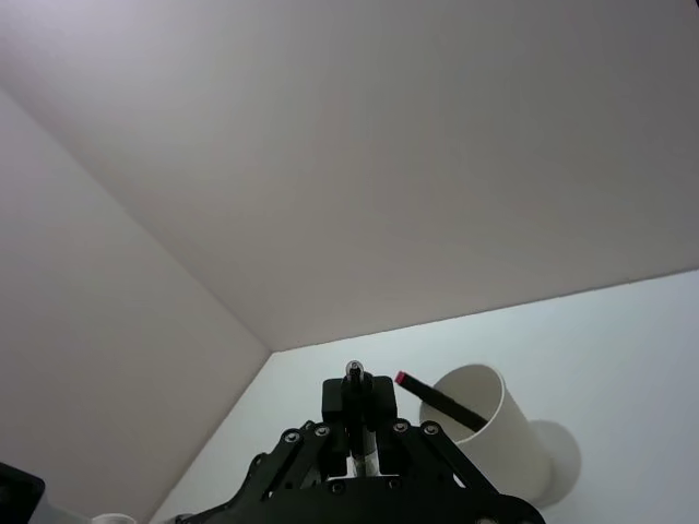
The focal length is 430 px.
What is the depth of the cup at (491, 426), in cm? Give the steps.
Actual span ~ 13.0 cm
Endpoints: (440, 380), (550, 478)
Apparent span = sqrt((550 - 440)**2 + (478 - 380)**2) = 147 px
Distance = focal length * actual span / apparent span = 430 * 13.0 / 147 = 38.0 cm
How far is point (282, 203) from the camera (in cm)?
69.7
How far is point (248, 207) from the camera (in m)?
0.744
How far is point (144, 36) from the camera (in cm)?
59.9
